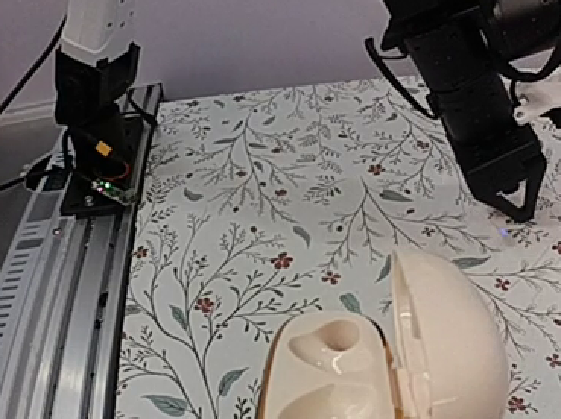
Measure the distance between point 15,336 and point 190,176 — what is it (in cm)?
25.1

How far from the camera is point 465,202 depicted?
482 millimetres

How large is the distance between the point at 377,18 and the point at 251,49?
0.644ft

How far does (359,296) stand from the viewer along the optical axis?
39.7 cm

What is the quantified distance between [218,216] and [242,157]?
10.6 centimetres

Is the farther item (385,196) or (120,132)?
(120,132)

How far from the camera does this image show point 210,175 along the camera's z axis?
21.67 inches

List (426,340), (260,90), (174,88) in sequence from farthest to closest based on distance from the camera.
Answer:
(174,88) → (260,90) → (426,340)

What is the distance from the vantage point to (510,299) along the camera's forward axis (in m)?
0.376

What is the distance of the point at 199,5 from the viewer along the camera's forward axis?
2.284 ft

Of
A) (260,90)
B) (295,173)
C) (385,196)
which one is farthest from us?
(260,90)

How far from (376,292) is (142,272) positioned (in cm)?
19.8

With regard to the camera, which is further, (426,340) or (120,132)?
(120,132)

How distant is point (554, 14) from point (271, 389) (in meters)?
0.315

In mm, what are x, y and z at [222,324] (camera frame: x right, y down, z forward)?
(-44, 87, 386)

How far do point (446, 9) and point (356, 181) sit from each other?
22.9 cm

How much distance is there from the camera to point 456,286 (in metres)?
0.076

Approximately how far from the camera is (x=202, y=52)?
0.740 m

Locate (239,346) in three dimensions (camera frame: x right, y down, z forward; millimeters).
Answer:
(-30, 100, 368)

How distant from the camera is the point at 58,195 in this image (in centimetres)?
54.1

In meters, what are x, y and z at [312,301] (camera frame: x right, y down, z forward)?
(0.024, 0.071, 0.398)

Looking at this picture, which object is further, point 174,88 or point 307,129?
point 174,88

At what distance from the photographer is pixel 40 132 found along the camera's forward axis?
2.186ft
